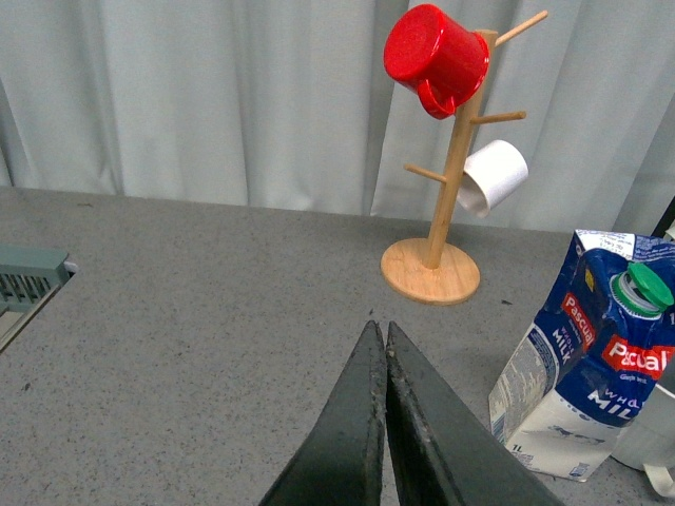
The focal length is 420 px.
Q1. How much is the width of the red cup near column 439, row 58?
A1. Roughly 6.6 cm.

